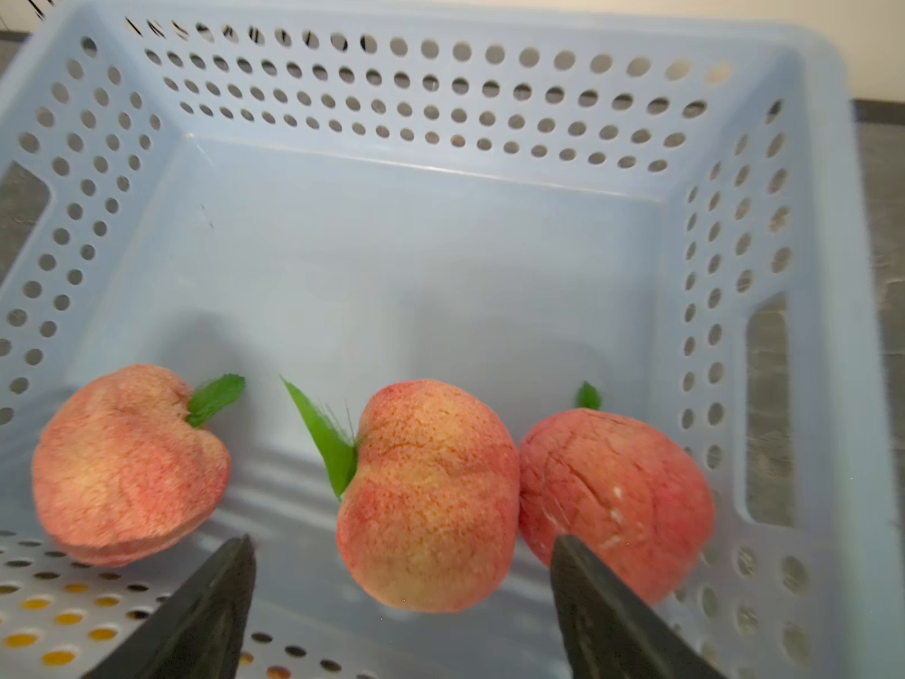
Input: A hand reaching in from which edge of the photo is less likely to knock the leaf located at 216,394, left or right?
Output: right
Input: Which side of the orange peach located at 612,486 is the leaf on, left or right?
Output: left
Input: If I want to set a napkin beside the orange peach located at 612,486 on the side away from the orange-red peach located at 129,472, which side of the orange peach located at 612,486 is that in the image, right or left?
Output: right
